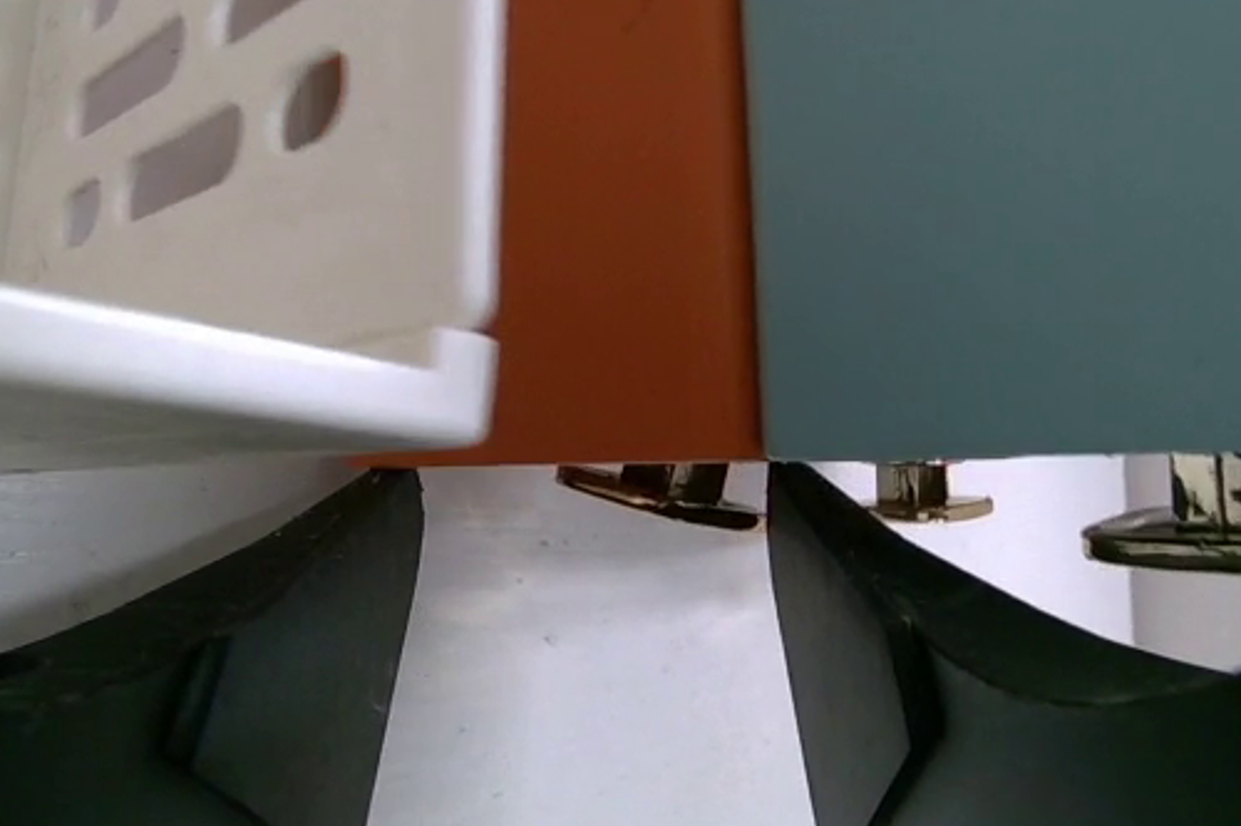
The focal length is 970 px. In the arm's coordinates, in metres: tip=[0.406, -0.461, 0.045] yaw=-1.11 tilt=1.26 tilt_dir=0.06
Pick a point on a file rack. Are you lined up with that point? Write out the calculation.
File rack: pixel (197, 140)
Where the gripper would land, going straight down: (586, 481)
Gap right in the image ≈ -0.072 m
Gap up in the image ≈ 0.027 m
Image right, in the arm's axes = (cos(yaw), sin(yaw)) = (cos(-1.11), sin(-1.11)) = (0.445, -0.896)
Image up, in the arm's axes = (-sin(yaw), cos(yaw)) = (0.896, 0.445)
Move = gap right × image right + gap up × image up = -0.072 × (0.445, -0.896) + 0.027 × (0.896, 0.445) = (-0.008, 0.077) m
Target = tip + move = (0.406, -0.461) + (-0.008, 0.077) = (0.398, -0.384) m
Distance to move = √((-0.008)² + 0.077²) = 0.077 m
Lined up (within 0.02 m)? 0.077 ≥ 0.02, so no
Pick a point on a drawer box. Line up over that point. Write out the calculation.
Drawer box: pixel (1066, 90)
Where the gripper would land, going straight down: (586, 481)
Gap right in the image ≈ -0.032 m, ignoring height (the point only appears right of the landing spot because of the viewpoint)
Gap up in the image ≈ 0.025 m
Image right, in the arm's axes = (cos(yaw), sin(yaw)) = (cos(-1.11), sin(-1.11)) = (0.445, -0.896)
Image up, in the arm's axes = (-sin(yaw), cos(yaw)) = (0.896, 0.445)
Move = gap right × image right + gap up × image up = -0.032 × (0.445, -0.896) + 0.025 × (0.896, 0.445) = (0.008, 0.040) m
Target = tip + move = (0.406, -0.461) + (0.008, 0.040) = (0.414, -0.421) m
Distance to move = √(0.008² + 0.040²) = 0.041 m
Already lined up (within 0.02 m)? 0.041 ≥ 0.02, so no
